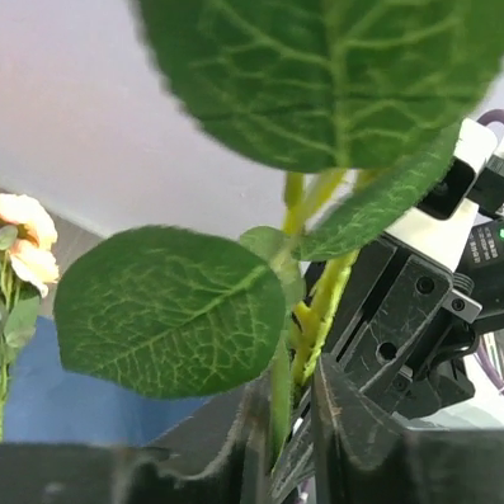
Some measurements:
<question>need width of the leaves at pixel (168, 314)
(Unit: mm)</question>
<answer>37 mm.</answer>
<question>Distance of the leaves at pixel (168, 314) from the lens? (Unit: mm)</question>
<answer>83 mm.</answer>
